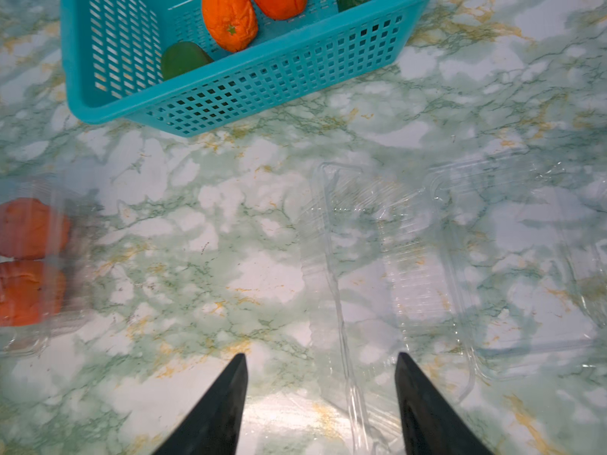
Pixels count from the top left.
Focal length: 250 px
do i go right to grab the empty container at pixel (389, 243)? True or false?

True.

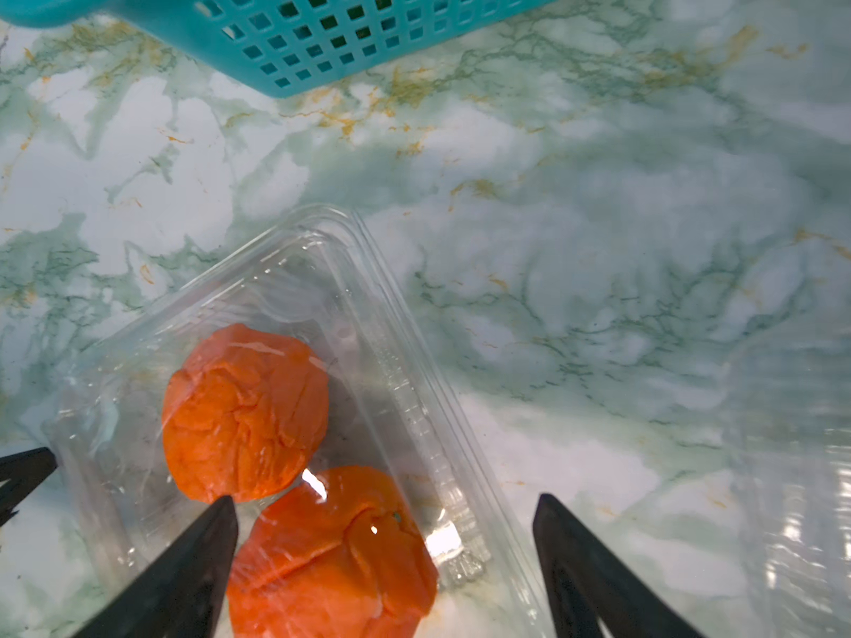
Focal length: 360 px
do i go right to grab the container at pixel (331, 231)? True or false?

False.

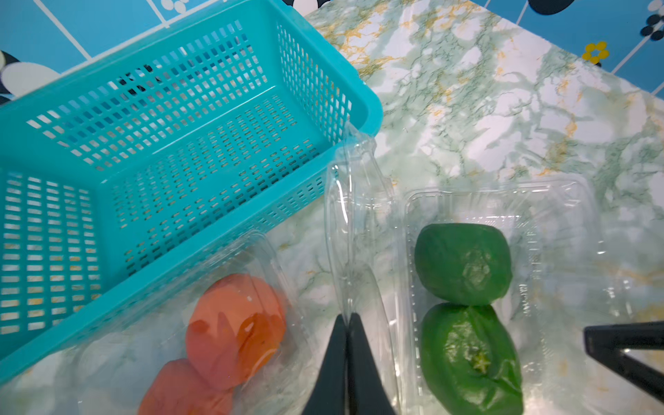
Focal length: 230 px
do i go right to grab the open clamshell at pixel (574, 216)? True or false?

True.

